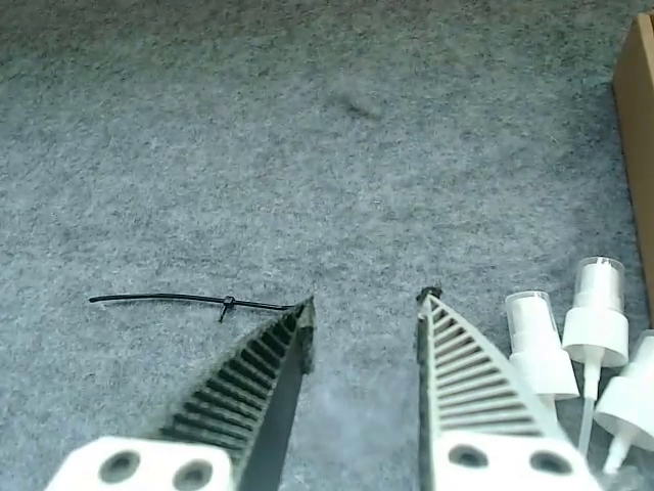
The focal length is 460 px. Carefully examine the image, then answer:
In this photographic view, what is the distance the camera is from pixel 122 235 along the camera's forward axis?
0.260 metres

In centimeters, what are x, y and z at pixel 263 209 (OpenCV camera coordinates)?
(-3.5, -2.0, 25.2)

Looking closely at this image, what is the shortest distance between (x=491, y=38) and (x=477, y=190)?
11.2 cm

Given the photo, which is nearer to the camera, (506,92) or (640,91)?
(640,91)

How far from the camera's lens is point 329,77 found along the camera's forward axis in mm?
290

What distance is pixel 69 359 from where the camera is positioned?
0.229m

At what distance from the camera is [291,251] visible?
9.33 inches

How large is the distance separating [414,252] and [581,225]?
0.257 ft

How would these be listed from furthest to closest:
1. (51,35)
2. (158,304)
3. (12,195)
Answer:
1. (51,35)
2. (12,195)
3. (158,304)

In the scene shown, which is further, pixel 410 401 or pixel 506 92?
pixel 506 92

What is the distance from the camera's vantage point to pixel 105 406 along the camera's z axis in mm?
215

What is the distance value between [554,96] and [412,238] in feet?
0.384

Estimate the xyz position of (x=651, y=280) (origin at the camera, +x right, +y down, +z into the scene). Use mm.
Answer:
(136, 15, 193)

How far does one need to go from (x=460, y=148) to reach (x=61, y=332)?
0.229 m

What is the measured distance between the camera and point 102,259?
0.835 feet

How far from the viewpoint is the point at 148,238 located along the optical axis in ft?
0.838

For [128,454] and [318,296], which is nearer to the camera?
[128,454]

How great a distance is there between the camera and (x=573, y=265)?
0.209 meters

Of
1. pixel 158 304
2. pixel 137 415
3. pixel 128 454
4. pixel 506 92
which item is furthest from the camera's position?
pixel 506 92

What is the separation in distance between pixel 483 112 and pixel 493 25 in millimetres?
72

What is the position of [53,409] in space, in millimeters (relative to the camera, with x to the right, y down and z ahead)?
(-129, 78, 218)

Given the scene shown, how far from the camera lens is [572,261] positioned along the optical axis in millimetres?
210

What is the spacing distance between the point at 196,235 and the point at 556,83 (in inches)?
8.53
